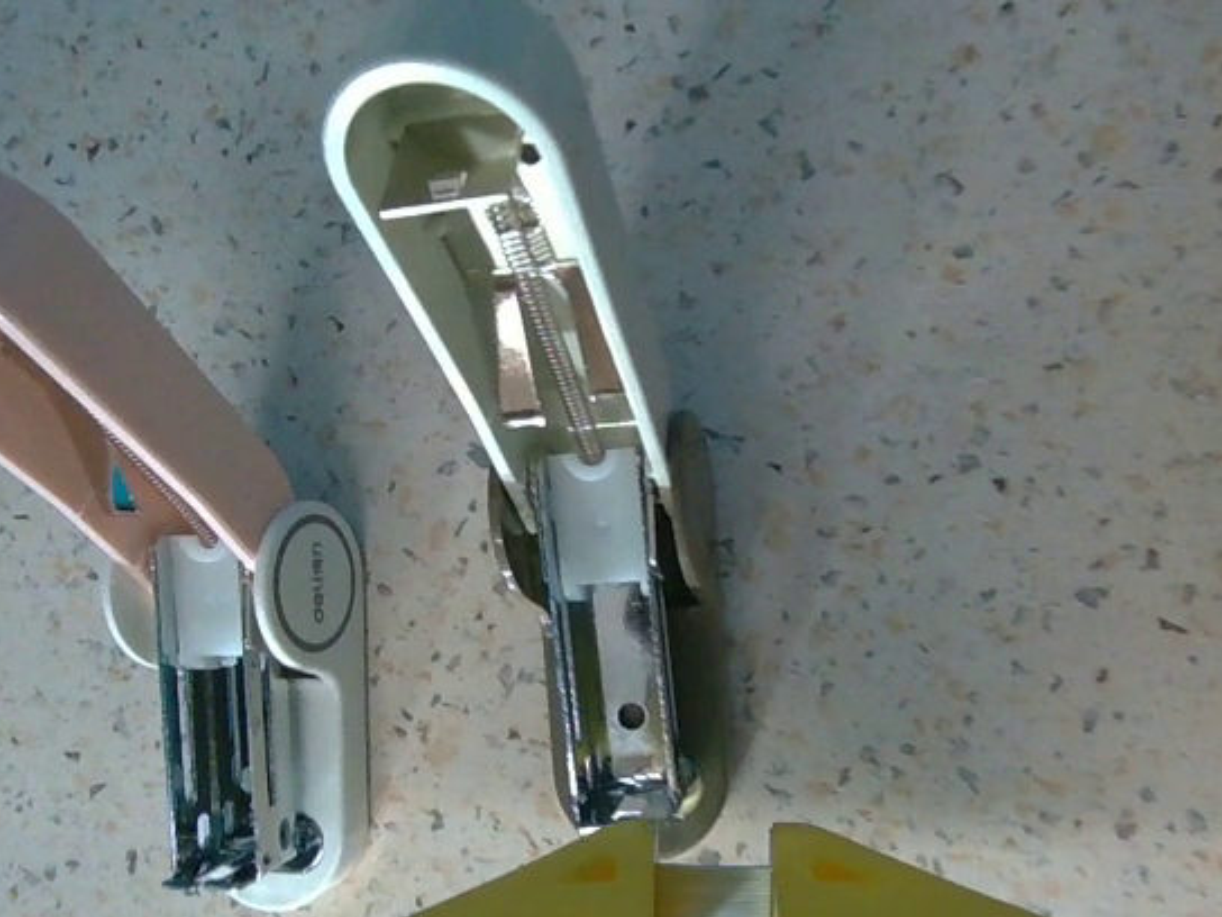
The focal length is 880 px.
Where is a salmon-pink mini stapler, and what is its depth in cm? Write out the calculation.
Pixel: (234, 594)
Opposite edges: (42, 198), (335, 882)
Span in pixels = √((335 − 42)² + (882 − 198)²) = 744 px
Real span ≈ 10.3 cm
Depth = focal length × real span ÷ span in pixels = 880 × 10.3 ÷ 744 = 12.2 cm
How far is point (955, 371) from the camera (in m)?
0.132
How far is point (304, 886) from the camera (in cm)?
14.0
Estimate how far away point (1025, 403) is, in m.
0.130
